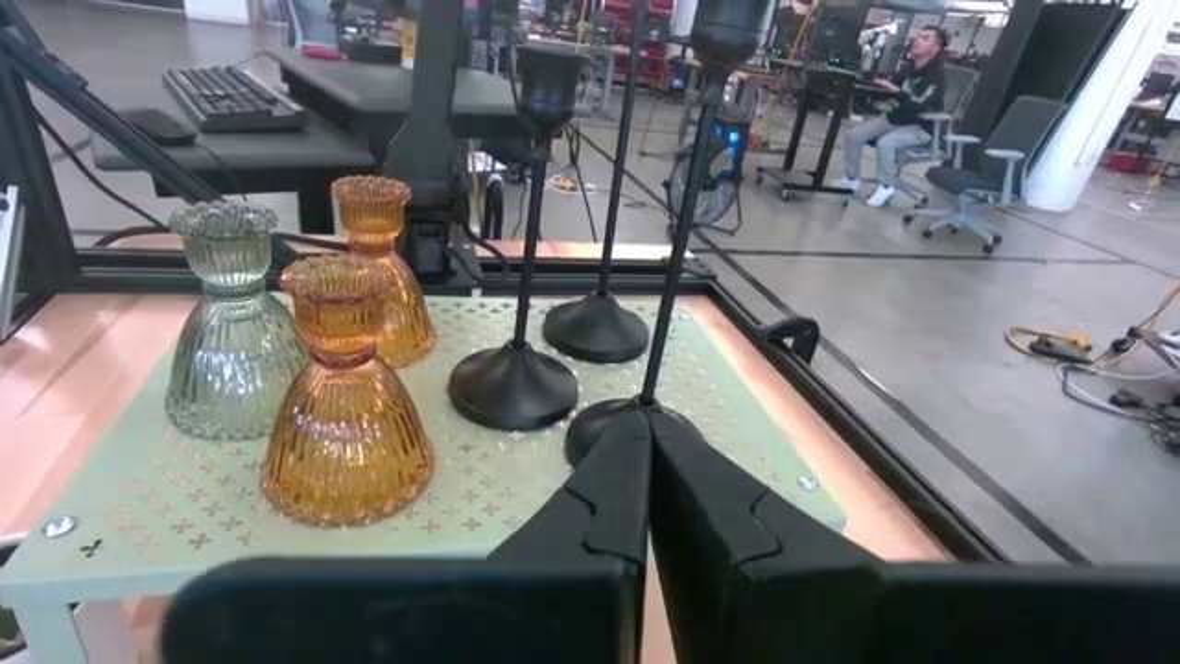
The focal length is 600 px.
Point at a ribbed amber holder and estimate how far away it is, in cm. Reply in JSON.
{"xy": [351, 452], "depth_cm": 22.6}
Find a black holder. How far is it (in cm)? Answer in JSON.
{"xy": [592, 331], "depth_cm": 35.9}
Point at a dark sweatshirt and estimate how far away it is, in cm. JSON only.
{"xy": [924, 83], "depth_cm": 501.4}
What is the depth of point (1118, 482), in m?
2.195
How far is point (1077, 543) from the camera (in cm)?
187.7
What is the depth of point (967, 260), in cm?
421.9
